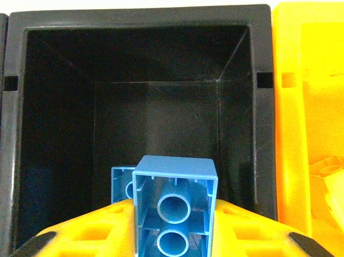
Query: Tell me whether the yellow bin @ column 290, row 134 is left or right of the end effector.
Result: Right, no doubt.
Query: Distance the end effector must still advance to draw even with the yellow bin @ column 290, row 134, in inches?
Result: That'd be 0.3 inches.
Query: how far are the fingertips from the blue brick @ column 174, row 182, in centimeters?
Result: Estimated at 1.5 centimeters.
